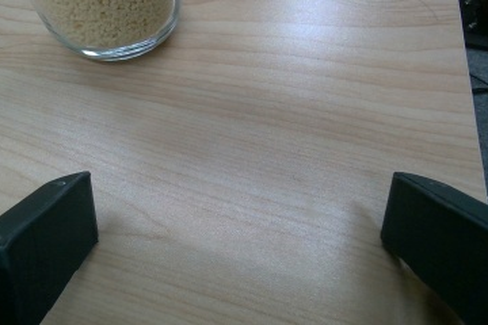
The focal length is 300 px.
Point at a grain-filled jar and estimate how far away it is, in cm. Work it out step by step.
Pixel: (106, 23)
Opposite edges: (49, 31), (172, 31)
Span in the image = 172 - 49 = 123 px
True span ~ 4.8 cm
Depth = focal length * true span / span in the image = 300 * 4.8 / 123 = 11.7 cm
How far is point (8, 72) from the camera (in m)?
0.129
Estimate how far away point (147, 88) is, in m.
0.124
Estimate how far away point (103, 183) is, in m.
0.105
